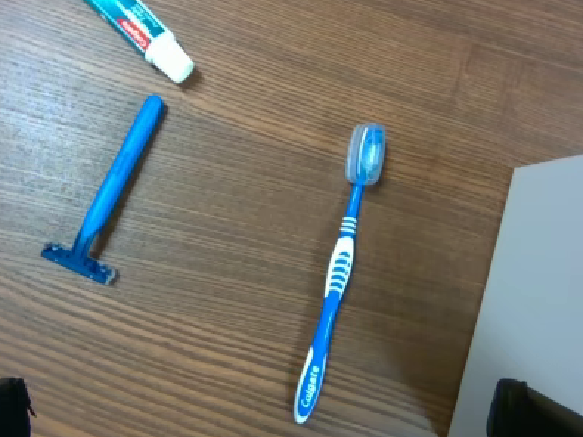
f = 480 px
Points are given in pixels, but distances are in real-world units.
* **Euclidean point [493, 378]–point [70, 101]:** 295 millimetres.
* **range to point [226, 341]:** 288 millimetres.
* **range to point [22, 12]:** 278 millimetres.
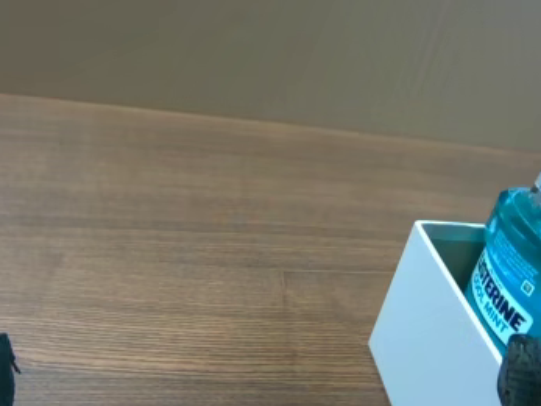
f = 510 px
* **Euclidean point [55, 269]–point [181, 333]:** 105 millimetres.
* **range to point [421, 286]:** 270 millimetres.
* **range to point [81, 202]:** 423 millimetres.
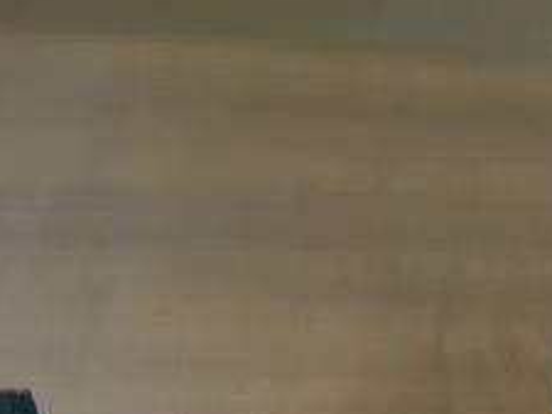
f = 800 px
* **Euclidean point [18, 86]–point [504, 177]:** 332 millimetres.
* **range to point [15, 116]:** 541 millimetres.
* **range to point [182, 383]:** 367 millimetres.
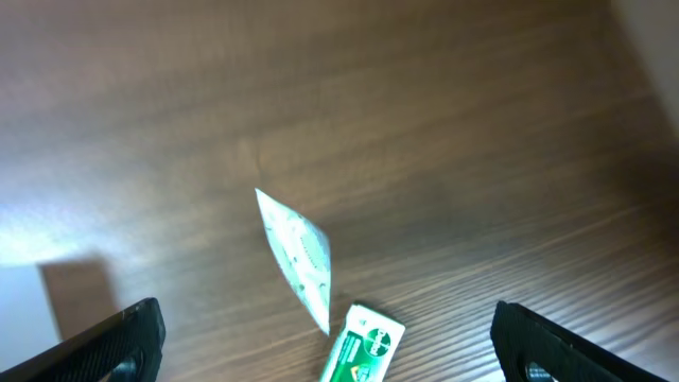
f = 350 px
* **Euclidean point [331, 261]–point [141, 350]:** 294 millimetres.
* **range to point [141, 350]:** 84 millimetres.
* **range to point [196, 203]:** 373 millimetres.
